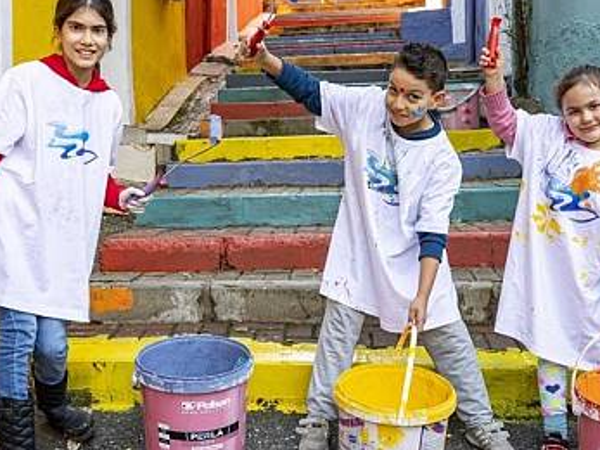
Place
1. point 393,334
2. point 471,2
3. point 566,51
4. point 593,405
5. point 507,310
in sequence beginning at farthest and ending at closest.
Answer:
1. point 471,2
2. point 566,51
3. point 393,334
4. point 507,310
5. point 593,405

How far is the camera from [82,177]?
276cm

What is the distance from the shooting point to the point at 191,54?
9490mm

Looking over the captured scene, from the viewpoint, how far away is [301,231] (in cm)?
470

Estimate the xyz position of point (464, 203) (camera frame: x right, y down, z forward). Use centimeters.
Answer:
(100, -13, 495)

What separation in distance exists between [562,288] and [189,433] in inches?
55.2

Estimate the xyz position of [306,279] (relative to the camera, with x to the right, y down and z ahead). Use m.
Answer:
(0.04, 0.27, 4.09)

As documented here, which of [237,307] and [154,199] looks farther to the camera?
[154,199]

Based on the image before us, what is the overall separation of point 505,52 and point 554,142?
18.1ft

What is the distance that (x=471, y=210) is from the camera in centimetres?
495

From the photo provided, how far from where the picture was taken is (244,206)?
5.01 m

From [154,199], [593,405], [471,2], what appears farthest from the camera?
[471,2]

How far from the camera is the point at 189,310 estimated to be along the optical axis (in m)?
4.00

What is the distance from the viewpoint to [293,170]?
5537mm

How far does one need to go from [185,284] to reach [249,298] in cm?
33

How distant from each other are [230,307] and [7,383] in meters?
1.46

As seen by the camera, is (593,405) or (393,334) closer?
(593,405)

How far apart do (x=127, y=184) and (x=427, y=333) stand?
11.9 feet

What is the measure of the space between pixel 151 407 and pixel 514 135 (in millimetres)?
1640

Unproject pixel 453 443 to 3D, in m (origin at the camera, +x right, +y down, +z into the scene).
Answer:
(0.58, 0.82, 3.06)

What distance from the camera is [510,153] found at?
3110 millimetres

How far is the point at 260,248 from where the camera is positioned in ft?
14.4

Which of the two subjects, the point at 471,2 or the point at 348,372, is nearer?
the point at 348,372
